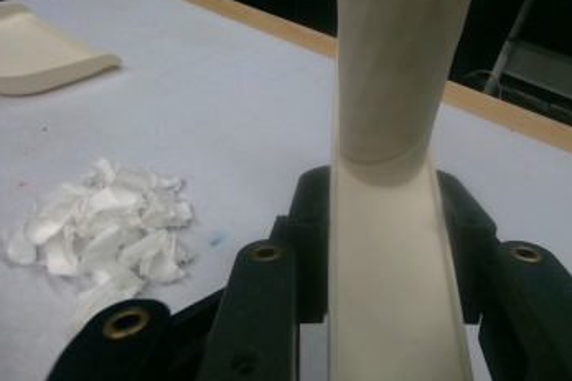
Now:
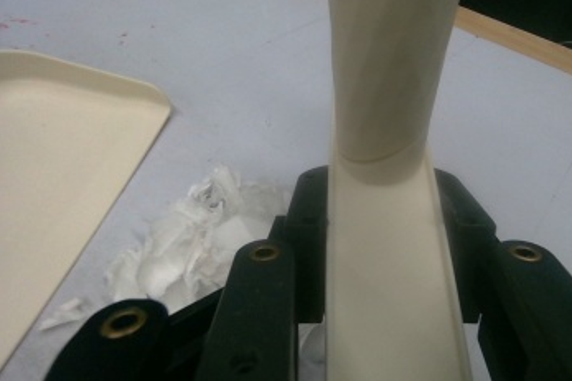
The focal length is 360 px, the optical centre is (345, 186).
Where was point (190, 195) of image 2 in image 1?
[79, 182]
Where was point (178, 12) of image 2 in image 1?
[88, 48]
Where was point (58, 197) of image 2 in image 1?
out of view
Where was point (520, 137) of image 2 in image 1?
hidden
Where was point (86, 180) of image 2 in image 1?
out of view
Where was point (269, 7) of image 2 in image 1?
[171, 43]
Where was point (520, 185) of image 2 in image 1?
hidden
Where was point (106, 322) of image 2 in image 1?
on the gripper
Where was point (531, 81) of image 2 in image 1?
hidden
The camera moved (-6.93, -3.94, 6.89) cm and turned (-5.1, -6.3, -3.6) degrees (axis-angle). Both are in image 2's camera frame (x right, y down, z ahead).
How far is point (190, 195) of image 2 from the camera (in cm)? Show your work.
Match in image 1: (79, 182)
Lens distortion: small
Without the rotation = (79, 182) rotated by (5.1, 6.3, 3.6) degrees = (136, 137)
Disparity in y = 137 − 195 = -58 px
Pixels from centre = 137 − 186 = -49 px
Depth = (focal length × move down − pixels from centre × move ahead) / disparity = (360 × (-3.94) − (-49) × 6.89) / (-58) = (-1418.4 − (-337.61)) / (-58) = -1080.79 / (-58) = 18.6 cm
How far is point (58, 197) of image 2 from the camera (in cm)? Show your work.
Match in image 1: out of view, so can't triangulate
Depth ≈ 17.9 cm
